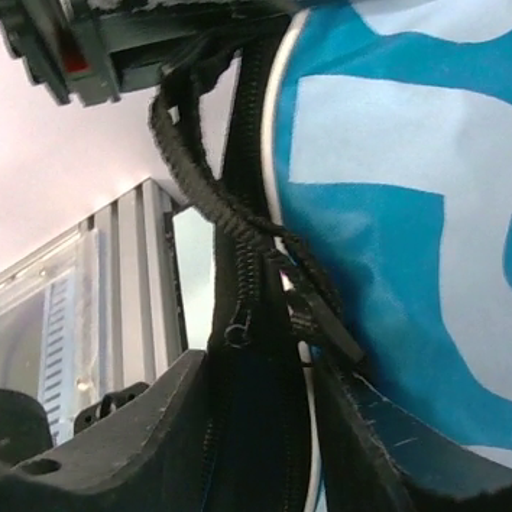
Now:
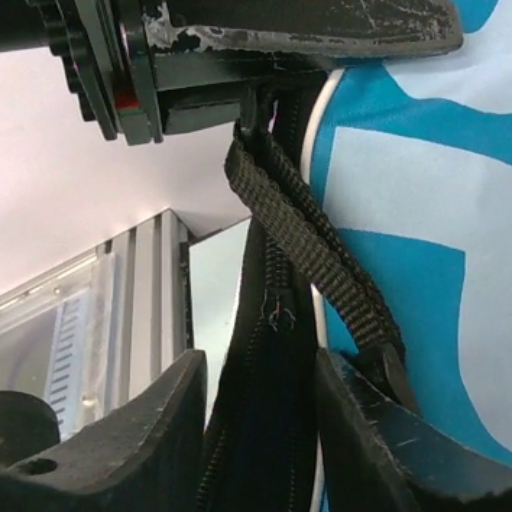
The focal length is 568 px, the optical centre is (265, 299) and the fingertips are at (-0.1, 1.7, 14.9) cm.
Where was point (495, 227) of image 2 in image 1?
[477, 166]
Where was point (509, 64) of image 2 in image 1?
out of view
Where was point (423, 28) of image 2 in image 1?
out of view
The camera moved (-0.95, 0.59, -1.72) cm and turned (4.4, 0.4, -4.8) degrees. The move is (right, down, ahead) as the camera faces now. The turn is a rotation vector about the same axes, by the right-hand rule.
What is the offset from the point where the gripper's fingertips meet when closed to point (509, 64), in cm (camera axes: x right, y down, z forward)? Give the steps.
In image 1: out of view, so can't triangulate
Estimated depth: about 16.2 cm
Right of the camera: about 7.1 cm
Down from the camera: about -6.8 cm
From the fingertips = (right, down, depth) - fingertips = (7.1, -6.8, 16.2) - (-0.1, 1.7, 14.9) = (7.2, -8.5, 1.3) cm
Between the fingers? no
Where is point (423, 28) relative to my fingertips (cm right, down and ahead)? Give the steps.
In image 1: out of view, so can't triangulate
Estimated depth: about 15.1 cm
Right of the camera = (x - centre x) * depth / focal length = (423 - 265) * 15.1 / 568 = 4.2 cm
Down from the camera = (y - centre y) * depth / focal length = (28 - 299) * 15.1 / 568 = -7.2 cm
From the fingertips = (right, down, depth) - fingertips = (4.2, -7.2, 15.1) - (-0.1, 1.7, 14.9) = (4.3, -8.9, 0.2) cm
Between the fingers? no
